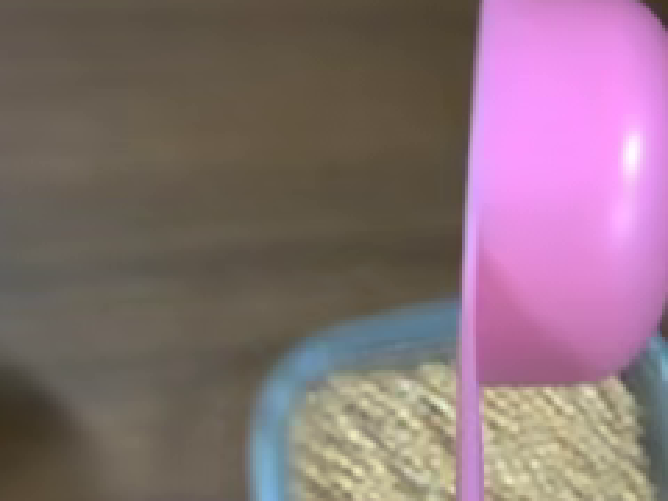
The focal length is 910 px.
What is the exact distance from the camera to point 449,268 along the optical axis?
1.361ft

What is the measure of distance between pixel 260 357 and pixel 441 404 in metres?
0.094

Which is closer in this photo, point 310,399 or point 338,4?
point 310,399

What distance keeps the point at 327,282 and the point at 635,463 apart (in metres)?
0.157

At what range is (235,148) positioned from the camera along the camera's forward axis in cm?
43.7

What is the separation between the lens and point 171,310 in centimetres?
41.0

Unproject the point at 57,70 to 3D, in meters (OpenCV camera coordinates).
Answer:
(-0.126, -0.083, 0.452)

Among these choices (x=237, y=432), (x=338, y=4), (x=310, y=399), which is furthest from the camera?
(x=338, y=4)

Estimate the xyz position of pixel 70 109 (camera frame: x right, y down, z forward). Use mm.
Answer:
(-119, -64, 445)

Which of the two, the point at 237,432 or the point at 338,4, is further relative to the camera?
the point at 338,4

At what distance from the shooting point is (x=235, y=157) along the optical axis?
0.435 metres

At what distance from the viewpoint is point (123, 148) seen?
43.8 cm

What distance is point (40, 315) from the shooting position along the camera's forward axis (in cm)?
40.9

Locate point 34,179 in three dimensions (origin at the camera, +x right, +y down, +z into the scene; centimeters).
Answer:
(-13.1, -3.1, 43.3)

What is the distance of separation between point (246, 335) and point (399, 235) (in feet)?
0.272

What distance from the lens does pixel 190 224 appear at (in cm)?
42.4

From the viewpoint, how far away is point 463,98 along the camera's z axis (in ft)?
1.460

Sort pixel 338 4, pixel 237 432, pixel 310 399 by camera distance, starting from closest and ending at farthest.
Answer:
pixel 310 399
pixel 237 432
pixel 338 4

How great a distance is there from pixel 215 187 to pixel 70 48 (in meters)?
0.100

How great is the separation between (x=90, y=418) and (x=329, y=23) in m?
0.219

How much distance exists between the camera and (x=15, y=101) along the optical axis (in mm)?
447
